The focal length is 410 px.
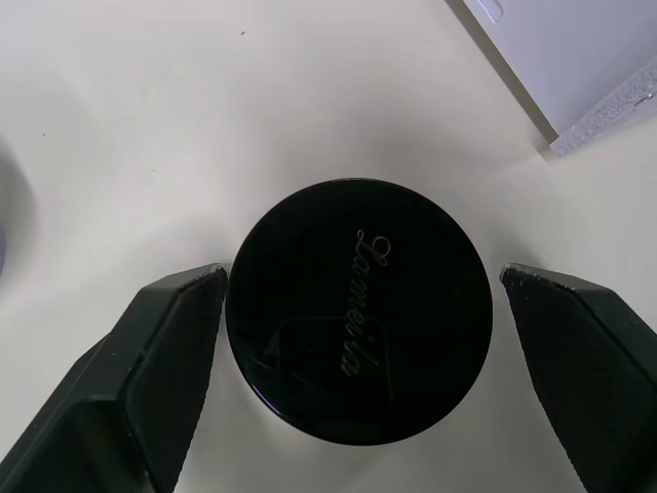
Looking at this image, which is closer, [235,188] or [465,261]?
[465,261]

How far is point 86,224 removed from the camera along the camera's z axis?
111mm

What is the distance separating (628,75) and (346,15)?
86mm

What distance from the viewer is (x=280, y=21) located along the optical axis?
0.135 metres

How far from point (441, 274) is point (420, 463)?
0.133ft

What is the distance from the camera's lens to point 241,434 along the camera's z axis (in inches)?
3.50

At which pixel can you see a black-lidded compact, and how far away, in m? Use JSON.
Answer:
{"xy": [357, 311], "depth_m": 0.080}

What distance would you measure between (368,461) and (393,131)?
8.9 centimetres

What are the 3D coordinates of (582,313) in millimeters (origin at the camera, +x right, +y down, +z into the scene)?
(44, 12, 69)

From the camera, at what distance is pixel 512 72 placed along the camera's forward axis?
0.427 feet

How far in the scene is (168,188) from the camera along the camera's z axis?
11.5 centimetres

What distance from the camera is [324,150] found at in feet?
0.394

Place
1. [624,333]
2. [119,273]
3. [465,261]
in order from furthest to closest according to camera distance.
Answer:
[119,273] > [465,261] > [624,333]

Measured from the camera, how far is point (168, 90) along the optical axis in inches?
4.95

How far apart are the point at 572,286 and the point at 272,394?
60 mm

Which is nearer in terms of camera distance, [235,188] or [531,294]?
[531,294]

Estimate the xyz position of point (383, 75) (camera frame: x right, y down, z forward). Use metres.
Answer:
(0.017, -0.053, 0.129)

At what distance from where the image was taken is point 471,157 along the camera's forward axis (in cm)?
12.0
